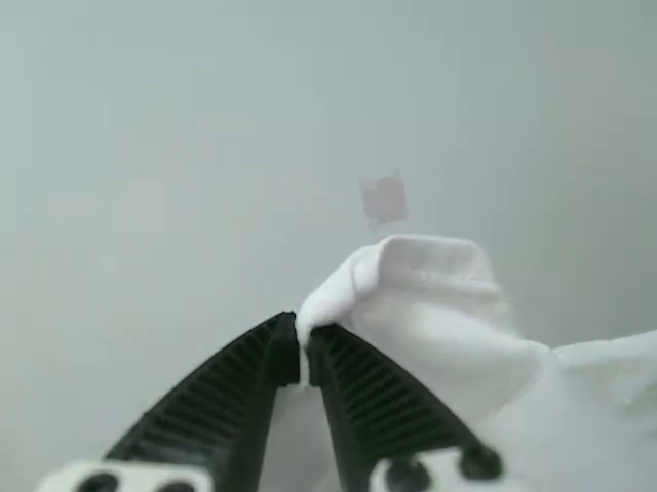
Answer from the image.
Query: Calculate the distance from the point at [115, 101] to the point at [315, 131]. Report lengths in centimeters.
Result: My estimate is 10.9 centimeters.
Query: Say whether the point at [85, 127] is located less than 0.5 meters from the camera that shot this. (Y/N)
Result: Y.
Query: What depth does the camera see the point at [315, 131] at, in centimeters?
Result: Roughly 26.7 centimeters.
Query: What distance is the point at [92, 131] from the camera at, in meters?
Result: I'd say 0.247 meters.
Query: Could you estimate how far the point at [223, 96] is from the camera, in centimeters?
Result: The point at [223, 96] sits about 26.0 centimeters away.
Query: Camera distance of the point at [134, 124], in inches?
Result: It's roughly 9.9 inches from the lens.
